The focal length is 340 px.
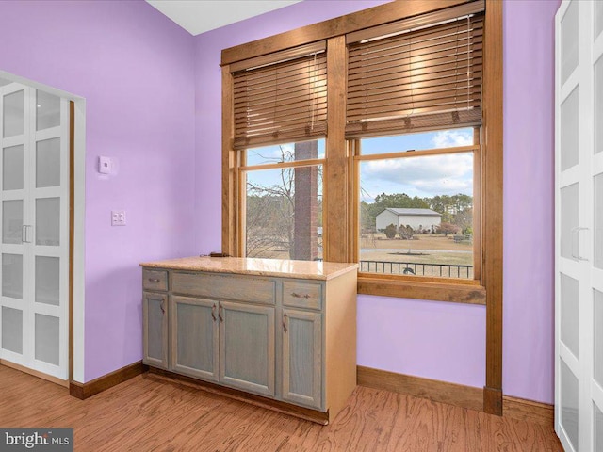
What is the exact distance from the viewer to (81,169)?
2.37 metres

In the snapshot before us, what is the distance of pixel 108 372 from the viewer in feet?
8.19

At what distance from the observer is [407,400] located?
229cm

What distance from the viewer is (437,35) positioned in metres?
2.31

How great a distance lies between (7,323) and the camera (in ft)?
9.45

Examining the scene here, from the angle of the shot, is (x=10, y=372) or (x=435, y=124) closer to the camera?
(x=435, y=124)

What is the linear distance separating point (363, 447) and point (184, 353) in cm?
137

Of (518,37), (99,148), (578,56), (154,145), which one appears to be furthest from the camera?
(154,145)

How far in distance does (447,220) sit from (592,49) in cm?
121

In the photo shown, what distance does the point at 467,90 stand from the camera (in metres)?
2.23

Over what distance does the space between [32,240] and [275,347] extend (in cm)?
215

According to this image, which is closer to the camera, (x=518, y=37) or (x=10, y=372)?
(x=518, y=37)

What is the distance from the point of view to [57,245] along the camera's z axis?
8.34 ft

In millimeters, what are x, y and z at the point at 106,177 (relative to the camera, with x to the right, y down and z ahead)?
(-1437, -358, 2498)

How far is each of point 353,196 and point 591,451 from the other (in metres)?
1.87

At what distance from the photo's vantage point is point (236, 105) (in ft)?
10.1

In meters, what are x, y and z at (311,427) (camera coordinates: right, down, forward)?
(0.06, 1.19, 1.99)

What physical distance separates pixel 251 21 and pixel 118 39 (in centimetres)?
110

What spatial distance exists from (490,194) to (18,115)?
3655mm

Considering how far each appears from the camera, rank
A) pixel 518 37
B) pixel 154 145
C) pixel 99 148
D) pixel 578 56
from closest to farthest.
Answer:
pixel 578 56 → pixel 518 37 → pixel 99 148 → pixel 154 145

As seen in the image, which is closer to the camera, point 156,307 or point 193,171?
point 156,307

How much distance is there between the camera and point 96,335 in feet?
7.98

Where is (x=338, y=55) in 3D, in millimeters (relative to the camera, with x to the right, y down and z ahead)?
(284, -1304, 2580)
